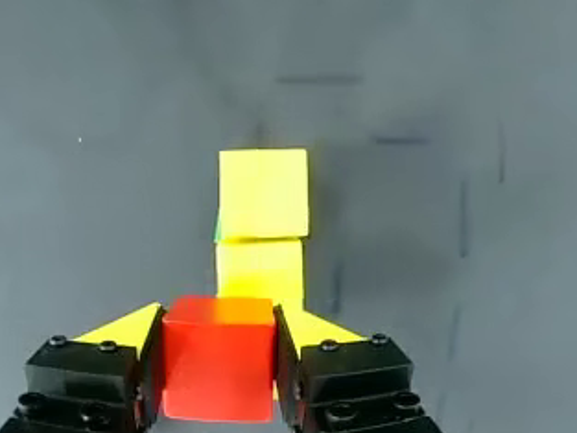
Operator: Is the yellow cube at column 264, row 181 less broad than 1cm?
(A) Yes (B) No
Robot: B
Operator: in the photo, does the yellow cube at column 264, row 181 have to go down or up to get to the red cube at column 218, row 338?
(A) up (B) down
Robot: B
